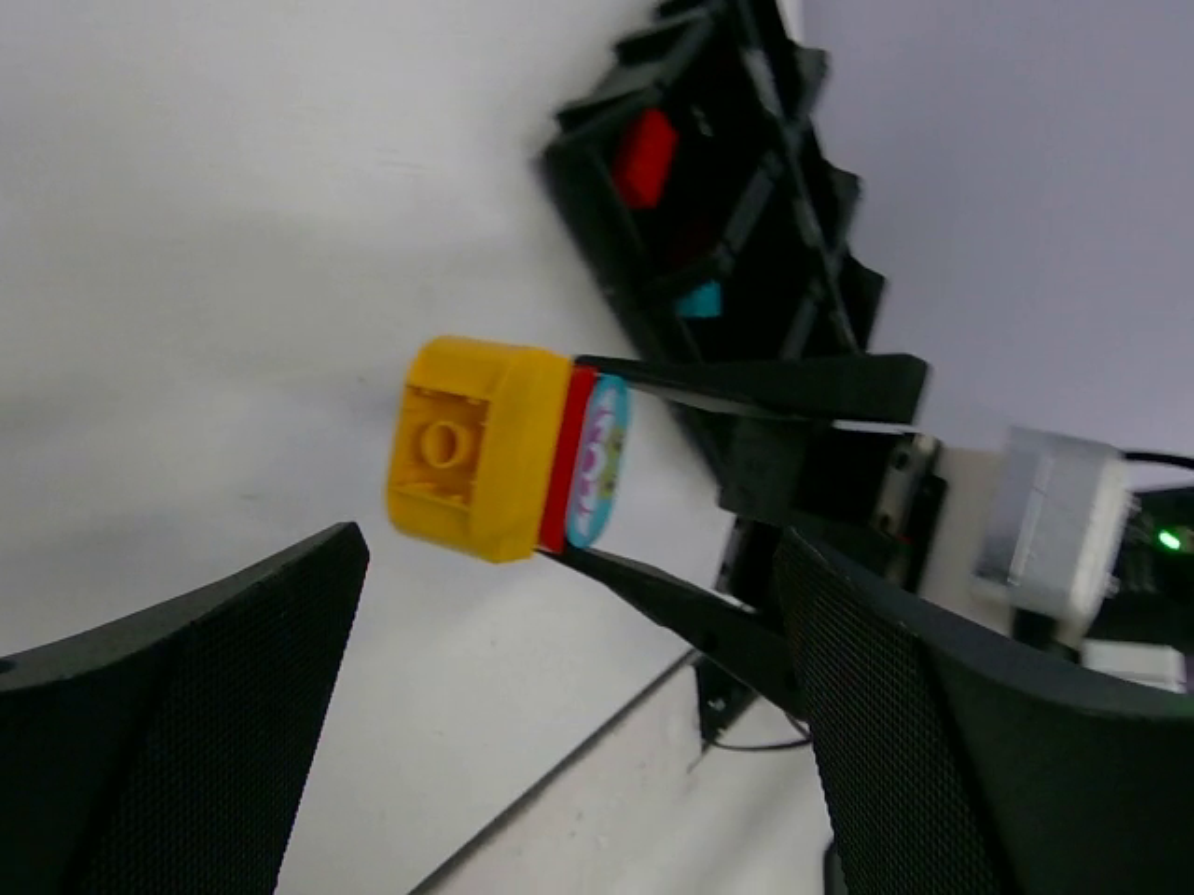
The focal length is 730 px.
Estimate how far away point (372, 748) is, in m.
0.375
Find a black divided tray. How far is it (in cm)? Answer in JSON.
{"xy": [752, 215], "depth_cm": 51.6}
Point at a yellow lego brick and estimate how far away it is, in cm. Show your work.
Location: (482, 401)
Endpoints: (453, 547), (495, 343)
Size in pixels = sqrt((495 - 453)^2 + (547 - 343)^2) = 208 px
Actual size ≈ 5.8 cm
Distance from the camera = focal length * actual size / size in pixels = 730 * 5.8 / 208 = 20.4 cm
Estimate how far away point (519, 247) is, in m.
0.444
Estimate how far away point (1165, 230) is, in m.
0.644
